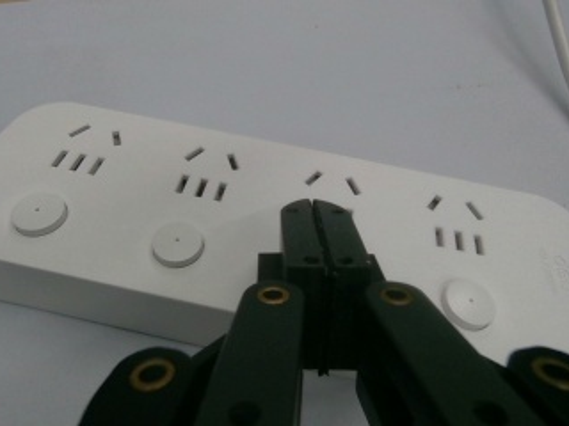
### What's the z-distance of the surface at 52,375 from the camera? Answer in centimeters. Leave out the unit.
11.3

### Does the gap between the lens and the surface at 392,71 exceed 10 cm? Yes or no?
Yes

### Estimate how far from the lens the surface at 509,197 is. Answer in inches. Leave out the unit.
5.5

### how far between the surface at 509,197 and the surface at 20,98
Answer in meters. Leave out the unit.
0.222

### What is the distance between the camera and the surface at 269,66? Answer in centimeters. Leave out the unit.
22.6

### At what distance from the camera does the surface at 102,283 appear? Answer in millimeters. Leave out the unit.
101

